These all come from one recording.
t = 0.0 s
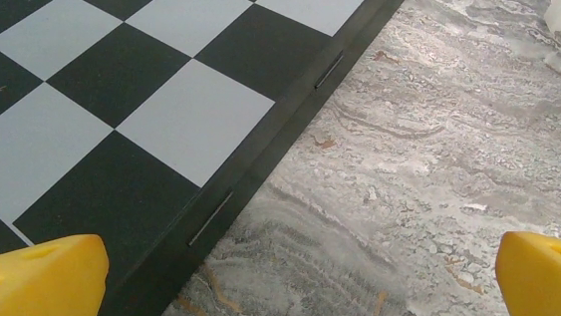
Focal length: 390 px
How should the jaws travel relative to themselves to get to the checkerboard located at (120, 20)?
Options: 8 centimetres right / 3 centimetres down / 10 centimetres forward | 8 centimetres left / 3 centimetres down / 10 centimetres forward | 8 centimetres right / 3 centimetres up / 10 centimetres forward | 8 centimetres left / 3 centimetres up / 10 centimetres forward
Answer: 8 centimetres left / 3 centimetres up / 10 centimetres forward
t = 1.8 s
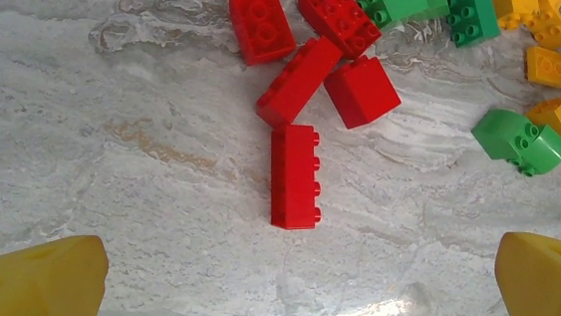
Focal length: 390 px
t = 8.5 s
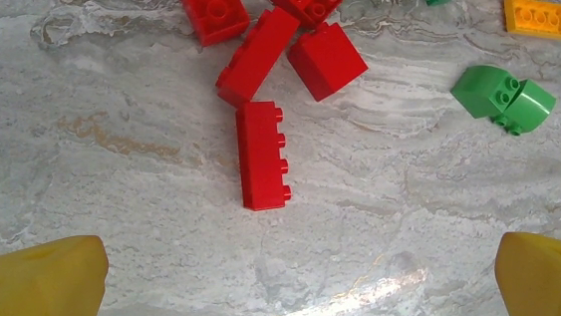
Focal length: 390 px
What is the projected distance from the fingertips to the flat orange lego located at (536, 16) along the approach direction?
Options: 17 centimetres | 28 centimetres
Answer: 28 centimetres
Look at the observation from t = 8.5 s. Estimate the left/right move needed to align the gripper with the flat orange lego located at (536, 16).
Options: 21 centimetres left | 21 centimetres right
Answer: 21 centimetres right
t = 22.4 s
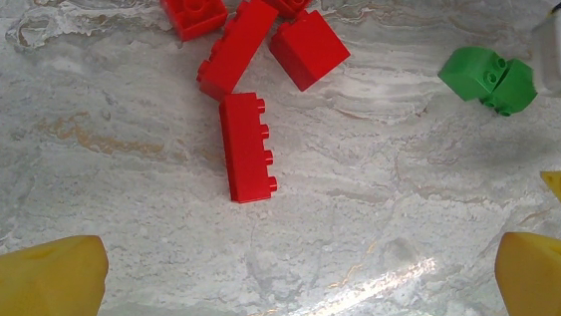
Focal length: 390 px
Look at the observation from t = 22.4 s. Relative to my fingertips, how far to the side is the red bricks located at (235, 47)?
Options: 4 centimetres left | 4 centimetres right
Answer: 4 centimetres left
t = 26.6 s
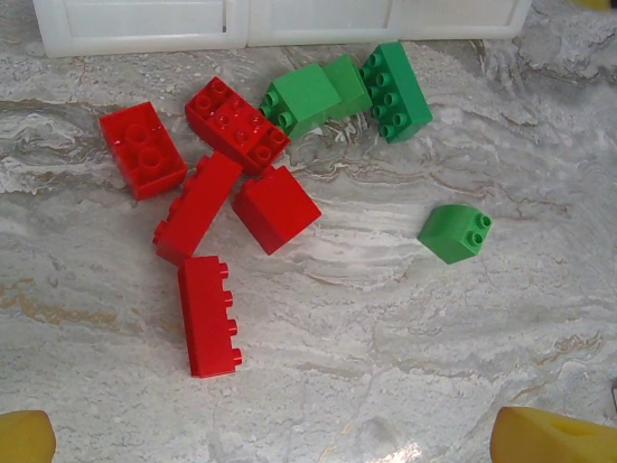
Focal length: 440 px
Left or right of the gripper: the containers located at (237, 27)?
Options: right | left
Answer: left
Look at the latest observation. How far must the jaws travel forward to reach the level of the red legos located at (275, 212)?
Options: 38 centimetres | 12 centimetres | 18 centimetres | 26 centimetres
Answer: 18 centimetres
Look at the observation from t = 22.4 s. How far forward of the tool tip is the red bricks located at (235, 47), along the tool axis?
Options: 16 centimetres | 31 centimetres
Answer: 16 centimetres
